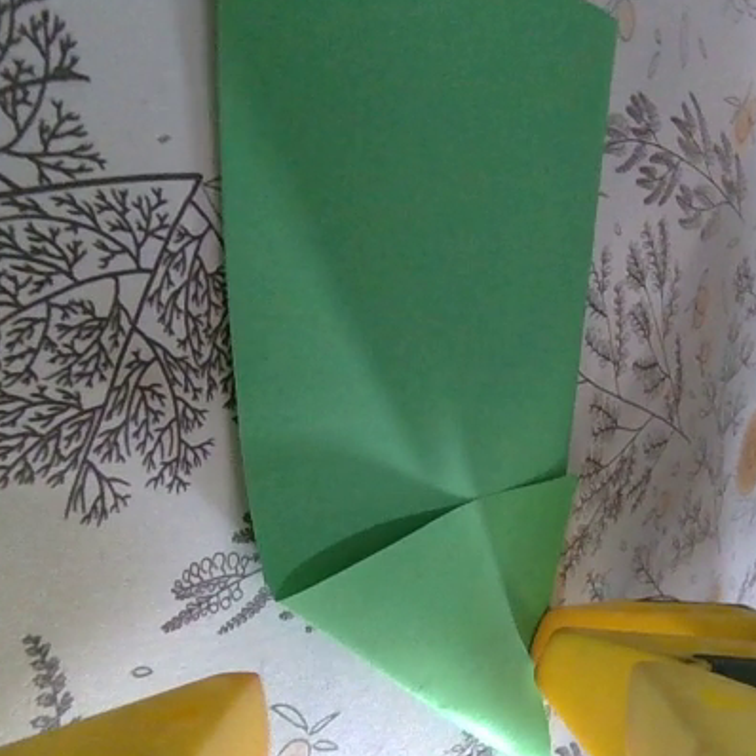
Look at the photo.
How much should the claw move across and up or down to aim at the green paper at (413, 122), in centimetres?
Needs 0.6 centimeters left and 6.4 centimeters up to point at the green paper at (413, 122).
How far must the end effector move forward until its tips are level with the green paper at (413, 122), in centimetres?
Around 6.6 centimeters to go.
